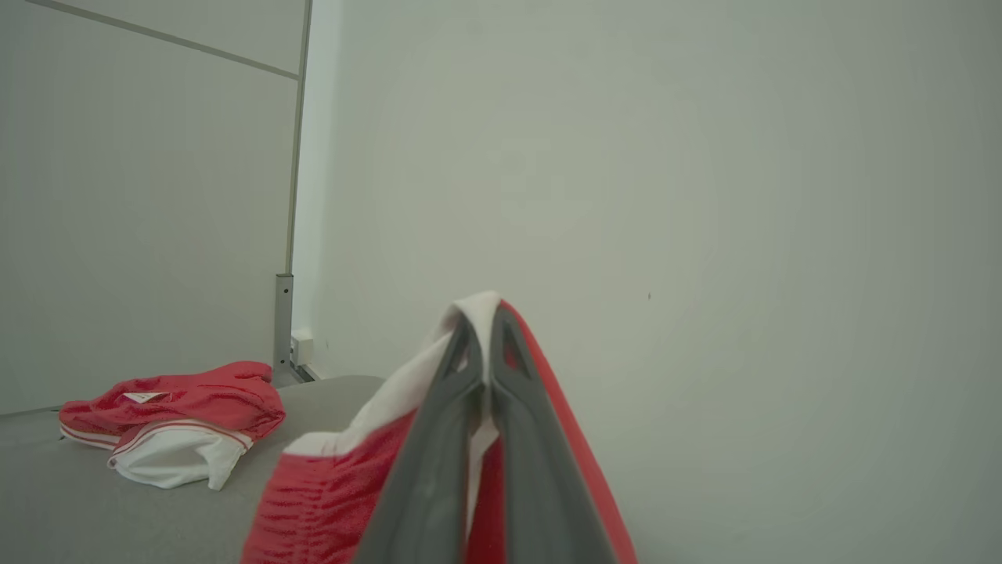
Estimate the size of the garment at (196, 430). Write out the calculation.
Real span ≈ 19.9 cm
Edges: (99, 447), (284, 416)
Span in the image = √((284 − 99)² + (447 − 416)²) = 188 px
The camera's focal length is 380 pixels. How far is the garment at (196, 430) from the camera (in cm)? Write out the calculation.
Distance = focal length × real span / span in the image = 380 × 19.9 / 188 = 40.2 cm
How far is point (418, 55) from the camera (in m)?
0.83
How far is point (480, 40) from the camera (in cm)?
71.7
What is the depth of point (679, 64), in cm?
49.4
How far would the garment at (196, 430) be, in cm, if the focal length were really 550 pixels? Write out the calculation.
Distance = focal length × real span / span in the image = 550 × 19.9 / 188 = 58.2 cm
